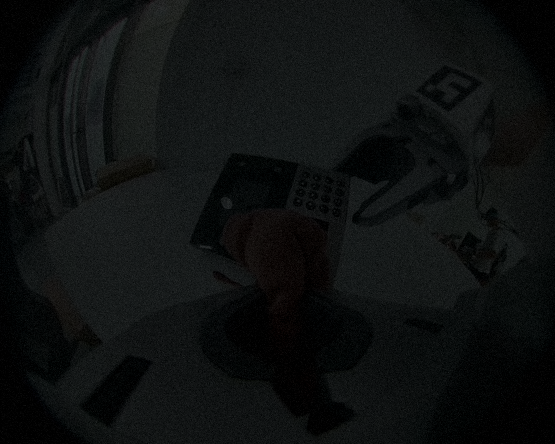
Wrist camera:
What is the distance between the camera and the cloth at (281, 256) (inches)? 3.4 in
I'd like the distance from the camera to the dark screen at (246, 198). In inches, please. 5.3 in
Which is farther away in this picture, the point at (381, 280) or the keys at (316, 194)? the point at (381, 280)
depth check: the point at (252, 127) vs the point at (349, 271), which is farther the point at (252, 127)
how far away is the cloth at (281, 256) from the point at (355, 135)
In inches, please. 27.6 in
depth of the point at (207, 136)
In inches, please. 19.3 in
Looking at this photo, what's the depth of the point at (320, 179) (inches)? 5.3 in
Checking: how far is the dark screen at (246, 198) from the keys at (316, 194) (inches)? 2.9 in
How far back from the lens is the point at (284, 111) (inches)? 18.3 in
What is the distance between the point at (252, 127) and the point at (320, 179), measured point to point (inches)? 21.0 in
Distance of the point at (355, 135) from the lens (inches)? 20.0 in
